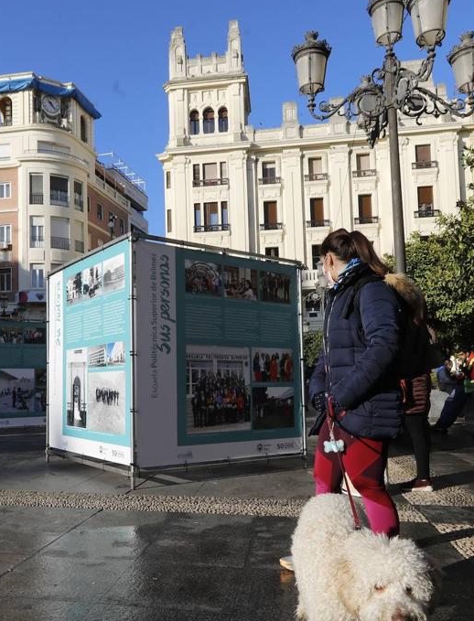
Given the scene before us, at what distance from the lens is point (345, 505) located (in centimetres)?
233

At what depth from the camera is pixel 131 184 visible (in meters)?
63.8

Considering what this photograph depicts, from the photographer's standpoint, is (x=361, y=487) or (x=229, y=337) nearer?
(x=361, y=487)

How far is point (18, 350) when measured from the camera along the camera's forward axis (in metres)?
12.2

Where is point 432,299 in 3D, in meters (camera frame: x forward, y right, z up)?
(23.17, 8.25, 0.45)

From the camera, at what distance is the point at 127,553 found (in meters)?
3.67

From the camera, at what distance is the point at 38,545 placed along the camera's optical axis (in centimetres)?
386

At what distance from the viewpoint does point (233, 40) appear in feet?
142

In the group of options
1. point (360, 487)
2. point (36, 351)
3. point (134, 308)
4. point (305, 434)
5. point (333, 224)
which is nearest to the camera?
point (360, 487)

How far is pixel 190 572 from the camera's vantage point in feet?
10.8

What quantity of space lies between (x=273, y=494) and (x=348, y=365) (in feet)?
9.95

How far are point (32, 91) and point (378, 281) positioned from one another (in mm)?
48483

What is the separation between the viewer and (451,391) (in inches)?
477

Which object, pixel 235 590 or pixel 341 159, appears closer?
pixel 235 590

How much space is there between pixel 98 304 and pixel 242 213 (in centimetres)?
3497

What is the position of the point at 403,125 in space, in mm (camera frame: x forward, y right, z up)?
(40350, 12031, 13255)

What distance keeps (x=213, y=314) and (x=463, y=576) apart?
12.7 ft

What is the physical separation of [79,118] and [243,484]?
48169mm

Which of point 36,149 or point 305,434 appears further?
point 36,149

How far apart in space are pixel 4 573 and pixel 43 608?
66cm

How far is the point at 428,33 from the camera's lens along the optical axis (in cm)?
791

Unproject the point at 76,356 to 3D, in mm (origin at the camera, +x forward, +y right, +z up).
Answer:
(6953, -2031, -584)

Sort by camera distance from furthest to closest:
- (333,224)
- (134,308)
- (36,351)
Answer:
(333,224)
(36,351)
(134,308)
